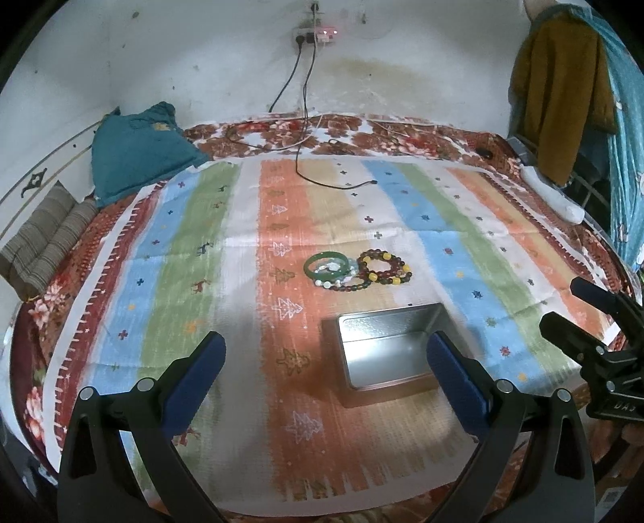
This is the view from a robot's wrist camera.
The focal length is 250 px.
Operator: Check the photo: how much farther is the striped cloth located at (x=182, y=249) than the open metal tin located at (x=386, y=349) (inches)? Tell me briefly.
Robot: Depth difference is 4.2 inches.
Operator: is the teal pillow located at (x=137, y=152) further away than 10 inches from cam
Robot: Yes
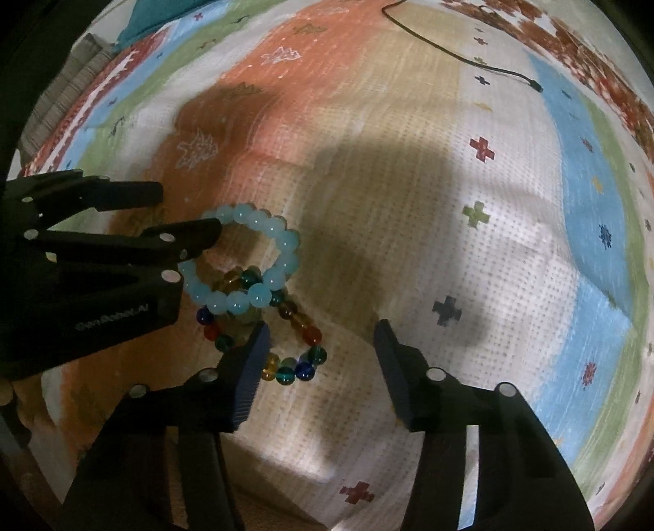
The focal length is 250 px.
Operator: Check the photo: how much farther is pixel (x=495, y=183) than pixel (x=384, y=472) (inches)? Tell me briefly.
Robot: Depth difference is 1.1 inches.
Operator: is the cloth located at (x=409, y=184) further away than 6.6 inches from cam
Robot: No
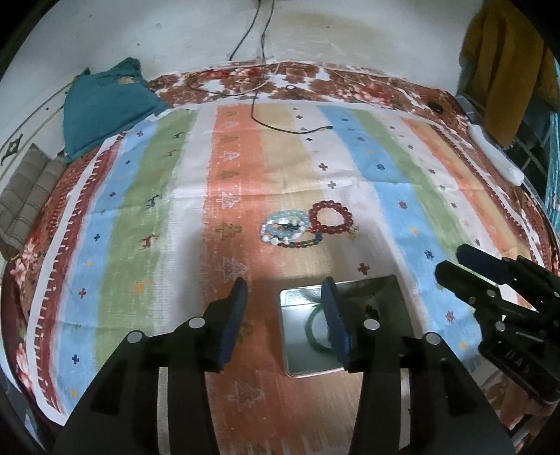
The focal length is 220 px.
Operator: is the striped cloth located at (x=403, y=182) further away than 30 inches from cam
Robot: No
